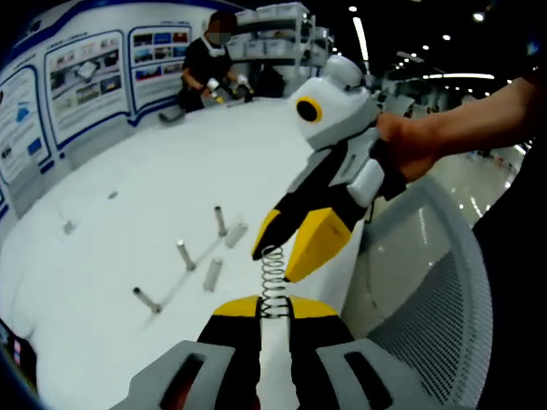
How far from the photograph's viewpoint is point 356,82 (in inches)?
5.36

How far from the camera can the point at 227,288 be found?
245 millimetres

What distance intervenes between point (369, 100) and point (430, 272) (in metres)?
0.217

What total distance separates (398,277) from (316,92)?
0.863ft

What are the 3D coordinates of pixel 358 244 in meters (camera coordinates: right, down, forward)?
(0.148, 0.068, 0.310)

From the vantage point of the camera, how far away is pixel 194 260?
27.7 centimetres

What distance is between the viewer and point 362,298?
249mm

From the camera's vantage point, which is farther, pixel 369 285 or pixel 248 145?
pixel 248 145

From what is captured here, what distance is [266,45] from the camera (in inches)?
72.87

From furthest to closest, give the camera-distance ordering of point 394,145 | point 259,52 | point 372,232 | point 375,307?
point 259,52 → point 372,232 → point 375,307 → point 394,145

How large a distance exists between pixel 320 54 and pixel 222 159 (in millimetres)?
3198

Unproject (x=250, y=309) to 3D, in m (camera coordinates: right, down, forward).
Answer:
(-0.011, 0.052, 0.085)

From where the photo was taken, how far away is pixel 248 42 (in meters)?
1.892

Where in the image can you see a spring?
(273, 272)

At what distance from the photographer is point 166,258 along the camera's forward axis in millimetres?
274

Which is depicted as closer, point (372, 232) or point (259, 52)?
point (372, 232)

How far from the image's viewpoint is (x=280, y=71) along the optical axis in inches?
84.10

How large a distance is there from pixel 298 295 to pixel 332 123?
21.3 centimetres
